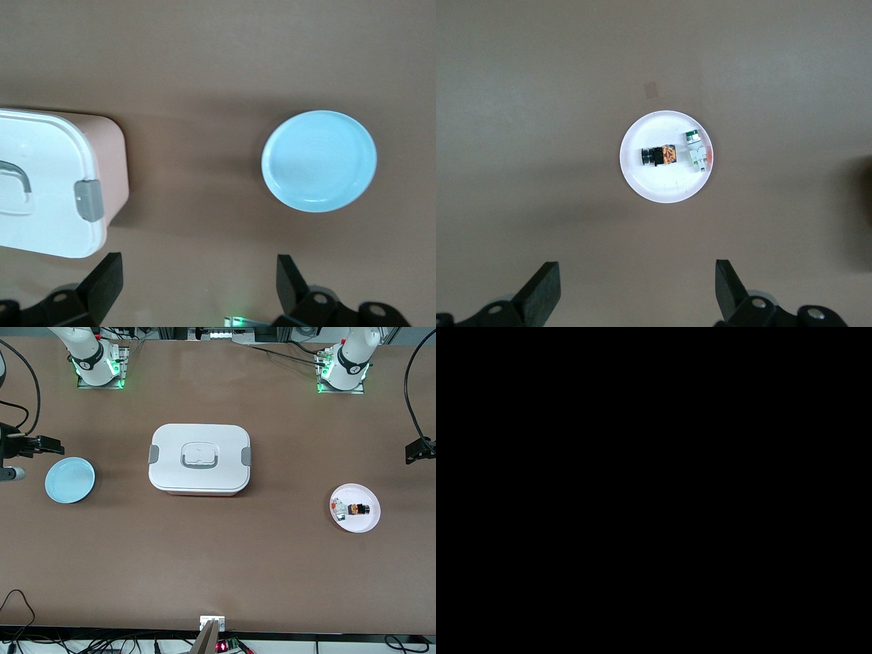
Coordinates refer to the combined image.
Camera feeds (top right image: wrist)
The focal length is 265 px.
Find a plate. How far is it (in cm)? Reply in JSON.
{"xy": [640, 186], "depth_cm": 54.6}
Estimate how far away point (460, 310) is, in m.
0.624
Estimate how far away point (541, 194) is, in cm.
56.4
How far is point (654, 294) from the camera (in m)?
0.594
